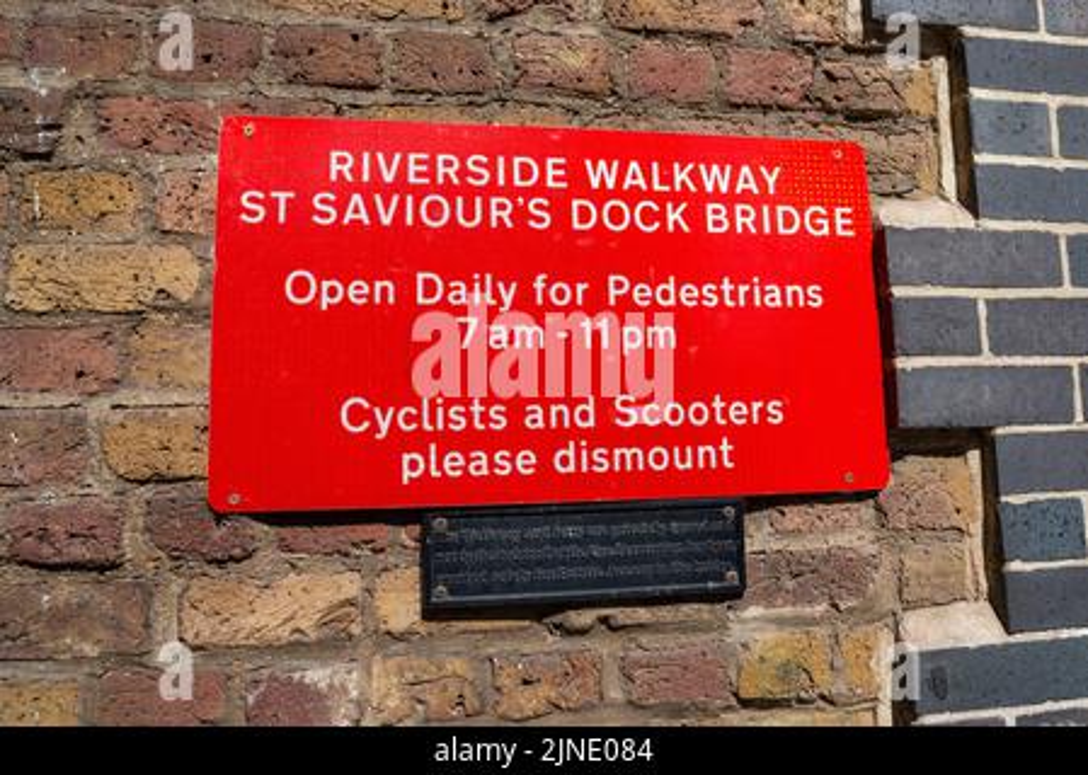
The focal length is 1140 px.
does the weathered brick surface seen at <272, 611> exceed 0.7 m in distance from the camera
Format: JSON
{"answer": true}
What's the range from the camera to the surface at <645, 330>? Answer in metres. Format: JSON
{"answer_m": 1.42}
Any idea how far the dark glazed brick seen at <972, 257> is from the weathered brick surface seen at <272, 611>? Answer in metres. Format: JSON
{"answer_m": 0.98}
